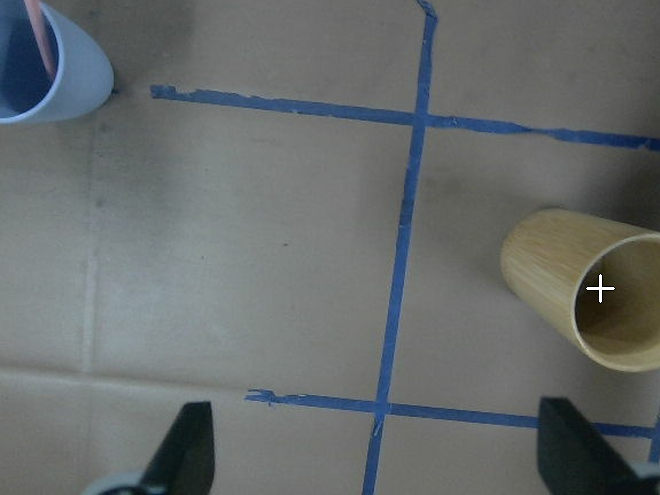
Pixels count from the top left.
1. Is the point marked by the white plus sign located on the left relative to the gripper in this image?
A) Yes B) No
B) No
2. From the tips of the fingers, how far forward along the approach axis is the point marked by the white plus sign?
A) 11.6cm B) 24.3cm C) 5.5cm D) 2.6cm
B) 24.3cm
